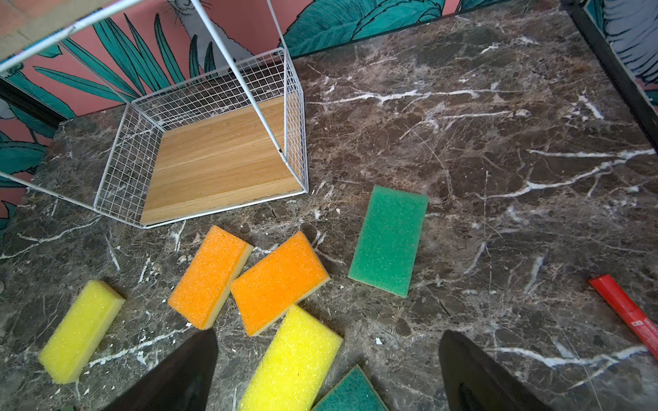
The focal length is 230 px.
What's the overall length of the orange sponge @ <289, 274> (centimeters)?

about 12 cm

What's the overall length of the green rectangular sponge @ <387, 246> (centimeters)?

about 11 cm

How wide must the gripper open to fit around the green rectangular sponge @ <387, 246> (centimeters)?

about 7 cm

